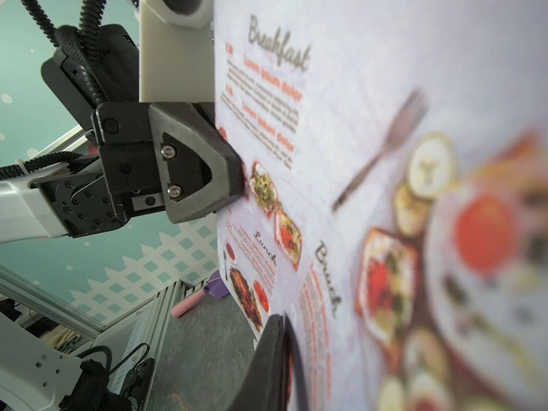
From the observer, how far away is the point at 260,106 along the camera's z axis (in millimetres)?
79

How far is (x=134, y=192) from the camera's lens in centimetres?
15.8

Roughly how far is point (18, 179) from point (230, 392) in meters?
0.383

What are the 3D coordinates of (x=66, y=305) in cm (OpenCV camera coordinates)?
(-57.7, 26.1, 70.9)

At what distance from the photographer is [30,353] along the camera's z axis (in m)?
0.362

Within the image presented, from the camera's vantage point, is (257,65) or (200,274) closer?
(257,65)

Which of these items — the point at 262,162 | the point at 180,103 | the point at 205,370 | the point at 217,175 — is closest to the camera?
the point at 262,162

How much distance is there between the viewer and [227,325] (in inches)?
19.74

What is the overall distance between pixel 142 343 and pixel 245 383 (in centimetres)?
62.1

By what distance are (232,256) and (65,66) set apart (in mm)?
174

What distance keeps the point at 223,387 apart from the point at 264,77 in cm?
47.4

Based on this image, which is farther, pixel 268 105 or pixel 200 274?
pixel 200 274

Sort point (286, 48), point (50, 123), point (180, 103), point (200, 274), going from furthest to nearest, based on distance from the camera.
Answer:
point (200, 274)
point (50, 123)
point (180, 103)
point (286, 48)

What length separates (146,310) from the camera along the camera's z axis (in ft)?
2.316

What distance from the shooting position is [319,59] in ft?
0.177

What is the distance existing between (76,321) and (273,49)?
3.040 ft

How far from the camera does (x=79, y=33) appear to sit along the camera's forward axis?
16.1 cm

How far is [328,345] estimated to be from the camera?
6.5 cm

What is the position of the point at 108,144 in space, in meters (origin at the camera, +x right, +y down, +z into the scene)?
(-0.096, -0.033, 0.144)

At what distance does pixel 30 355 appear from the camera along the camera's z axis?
36.1cm

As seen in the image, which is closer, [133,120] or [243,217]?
[243,217]

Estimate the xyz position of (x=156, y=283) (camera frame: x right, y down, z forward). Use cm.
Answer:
(-34.2, 21.3, 72.2)

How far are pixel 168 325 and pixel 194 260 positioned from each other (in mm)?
162
